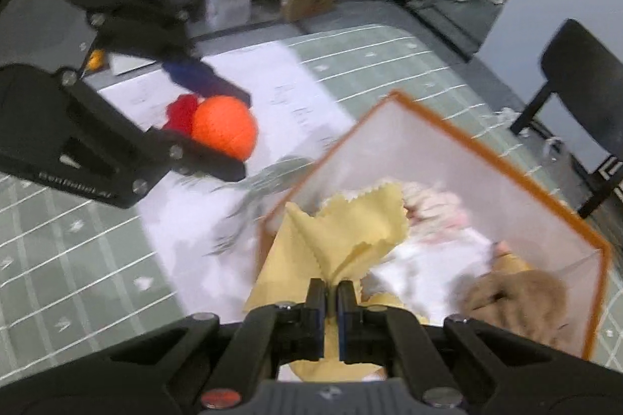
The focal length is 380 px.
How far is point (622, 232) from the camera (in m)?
1.589
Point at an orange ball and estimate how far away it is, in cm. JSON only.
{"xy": [225, 124], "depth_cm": 18.7}
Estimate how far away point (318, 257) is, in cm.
15.1
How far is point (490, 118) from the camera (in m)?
0.569
